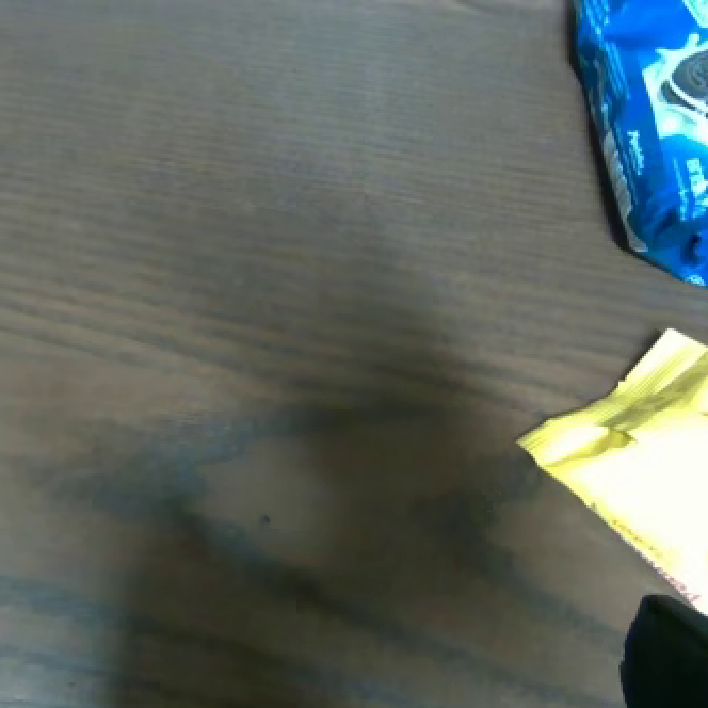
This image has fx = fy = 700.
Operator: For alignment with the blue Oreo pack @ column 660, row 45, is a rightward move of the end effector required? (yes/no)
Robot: Yes
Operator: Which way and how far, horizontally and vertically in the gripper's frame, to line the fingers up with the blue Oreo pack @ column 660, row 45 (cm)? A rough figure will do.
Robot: right 12, up 7
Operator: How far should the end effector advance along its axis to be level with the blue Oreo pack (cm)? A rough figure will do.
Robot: 19
